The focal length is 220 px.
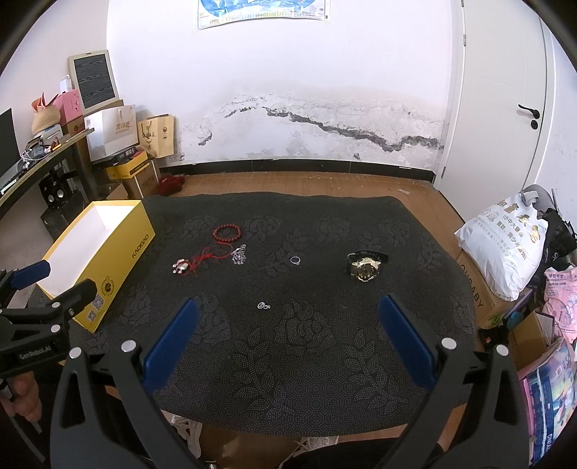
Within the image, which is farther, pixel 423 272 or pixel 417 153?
pixel 417 153

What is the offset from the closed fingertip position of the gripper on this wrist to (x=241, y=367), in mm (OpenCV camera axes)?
(-72, 153, 146)

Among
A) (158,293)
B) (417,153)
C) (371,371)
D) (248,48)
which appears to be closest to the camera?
(371,371)

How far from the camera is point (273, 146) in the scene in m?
1.609

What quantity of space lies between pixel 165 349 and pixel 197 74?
5.874 feet

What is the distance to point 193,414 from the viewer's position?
0.693ft

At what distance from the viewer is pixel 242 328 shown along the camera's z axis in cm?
32.5

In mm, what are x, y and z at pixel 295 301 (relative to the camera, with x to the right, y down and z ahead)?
(9, 110, 364)

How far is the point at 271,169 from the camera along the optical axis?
1720mm

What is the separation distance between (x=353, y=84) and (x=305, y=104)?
386mm

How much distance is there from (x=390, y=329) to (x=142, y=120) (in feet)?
6.955

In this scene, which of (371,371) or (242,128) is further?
(242,128)

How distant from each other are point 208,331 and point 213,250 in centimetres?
18.8

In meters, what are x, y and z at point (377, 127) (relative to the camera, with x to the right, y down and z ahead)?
(0.668, -0.830, 1.452)

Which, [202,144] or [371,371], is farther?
[202,144]

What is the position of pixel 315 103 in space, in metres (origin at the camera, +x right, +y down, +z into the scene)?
(0.182, -0.952, 1.376)

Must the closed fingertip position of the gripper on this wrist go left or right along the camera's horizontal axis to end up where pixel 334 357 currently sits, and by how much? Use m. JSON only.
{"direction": "right", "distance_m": 0.065}

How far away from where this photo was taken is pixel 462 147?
1.169 metres

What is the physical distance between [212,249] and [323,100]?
4.610 feet

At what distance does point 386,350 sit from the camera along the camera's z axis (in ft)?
0.942

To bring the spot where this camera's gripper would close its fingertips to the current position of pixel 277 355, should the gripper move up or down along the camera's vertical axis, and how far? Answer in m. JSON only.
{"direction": "down", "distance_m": 0.138}

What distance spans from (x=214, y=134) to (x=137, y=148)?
62.0cm

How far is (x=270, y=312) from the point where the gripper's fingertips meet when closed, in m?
0.238

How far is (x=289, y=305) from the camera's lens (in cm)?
35.9

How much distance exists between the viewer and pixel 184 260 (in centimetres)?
42.9

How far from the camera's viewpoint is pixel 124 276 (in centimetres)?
38.1

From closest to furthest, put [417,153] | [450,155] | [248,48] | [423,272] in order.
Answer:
[423,272]
[248,48]
[450,155]
[417,153]
